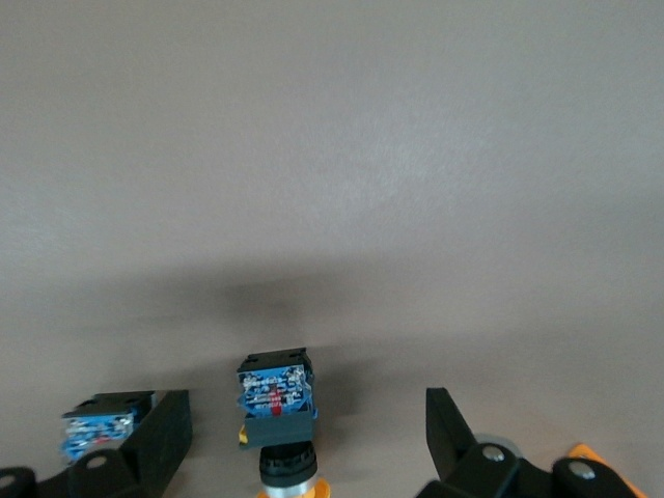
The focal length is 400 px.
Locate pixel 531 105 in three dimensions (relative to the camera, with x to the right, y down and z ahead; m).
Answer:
(0.104, -0.077, 0.211)

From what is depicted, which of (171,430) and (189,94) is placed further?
(189,94)

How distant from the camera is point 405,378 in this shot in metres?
0.22

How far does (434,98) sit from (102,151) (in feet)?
0.58

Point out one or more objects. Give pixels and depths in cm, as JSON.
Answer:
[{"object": "button", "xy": [275, 415], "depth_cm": 19.6}]

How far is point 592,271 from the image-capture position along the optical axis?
0.22 meters

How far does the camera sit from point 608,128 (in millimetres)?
213

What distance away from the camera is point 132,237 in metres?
0.21

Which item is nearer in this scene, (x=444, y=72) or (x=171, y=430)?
(x=171, y=430)

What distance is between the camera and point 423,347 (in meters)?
0.22

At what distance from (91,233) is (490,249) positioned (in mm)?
213

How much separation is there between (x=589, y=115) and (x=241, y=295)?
0.21 metres

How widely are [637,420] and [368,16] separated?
0.873ft

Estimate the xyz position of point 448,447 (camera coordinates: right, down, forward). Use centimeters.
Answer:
(3.4, 5.8, 11.8)

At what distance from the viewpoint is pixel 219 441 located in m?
0.22

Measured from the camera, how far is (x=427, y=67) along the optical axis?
20.9 cm

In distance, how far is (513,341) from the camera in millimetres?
220
